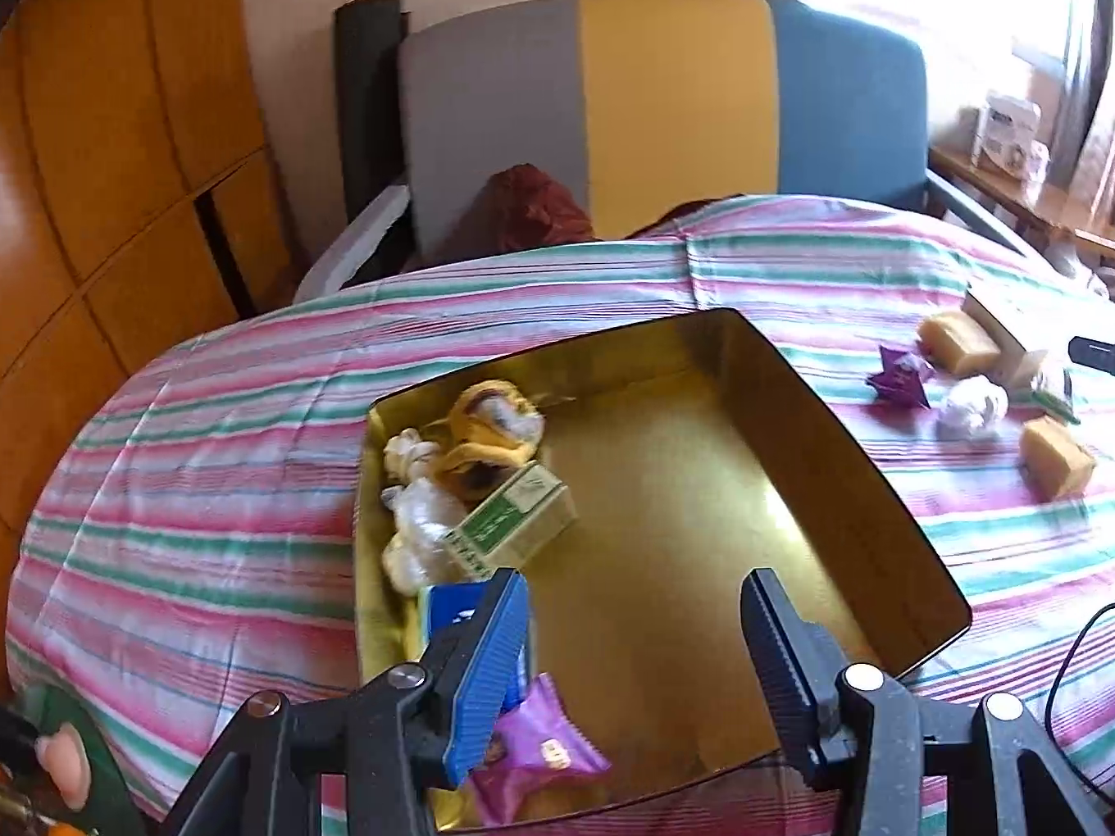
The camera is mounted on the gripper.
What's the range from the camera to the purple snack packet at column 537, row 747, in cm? It's 18 cm away.
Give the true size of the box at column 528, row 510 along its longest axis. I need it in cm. Around 7 cm, longest side.
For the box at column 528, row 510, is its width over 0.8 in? Yep
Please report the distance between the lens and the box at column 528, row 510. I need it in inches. I'd say 10 in.
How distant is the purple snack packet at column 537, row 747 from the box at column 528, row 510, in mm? The distance is about 124 mm.
